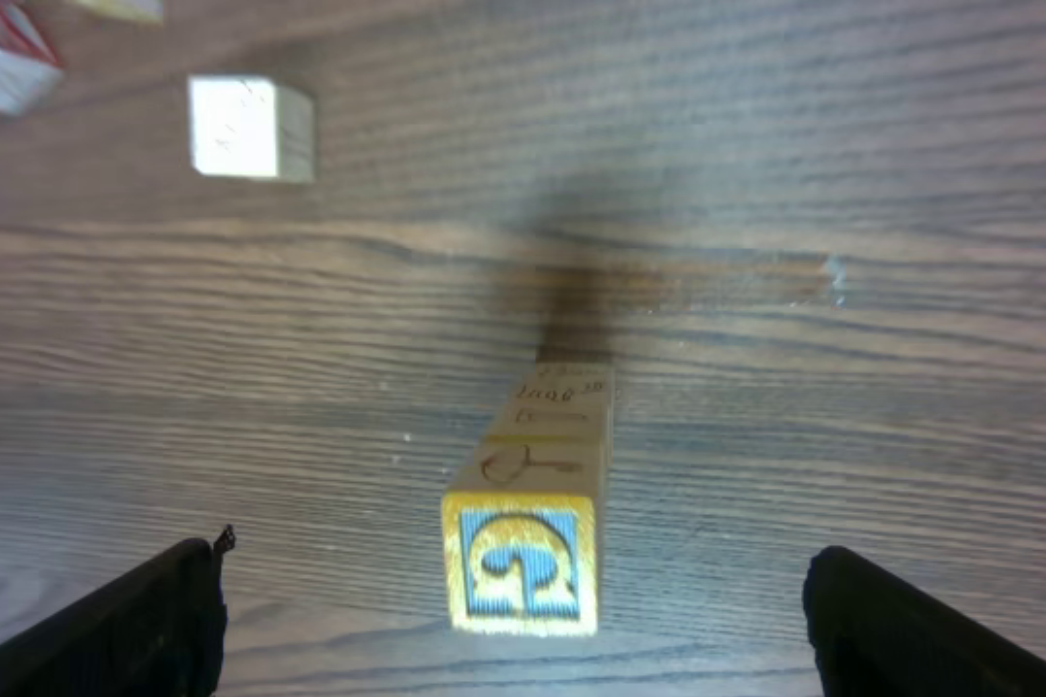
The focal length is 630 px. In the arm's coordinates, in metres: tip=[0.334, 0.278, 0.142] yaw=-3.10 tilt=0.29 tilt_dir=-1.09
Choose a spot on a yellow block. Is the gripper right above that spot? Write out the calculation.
Yellow block: at (524, 496)
Spot straight below the gripper: (545, 513)
Offset right in the picture ≈ -0.004 m
Offset up in the picture ≈ 0.002 m
Picture right, in the arm's axes = (cos(yaw), sin(yaw)) = (cos(-3.10), sin(-3.10)) = (-0.999, -0.042)
Picture up, in the arm's axes = (-sin(yaw), cos(yaw)) = (0.042, -0.999)
Move = offset right × picture right + offset up × picture up = -0.004 × (-0.999, -0.042) + 0.002 × (0.042, -0.999) = (0.004, -0.002) m
New position = tip + move = (0.334, 0.278) + (0.004, -0.002) = (0.338, 0.276) m
Distance to move = √(0.004² + (-0.002)²) = 0.004 m
Lined up (within 0.02 m)? 0.004 < 0.02, so yes
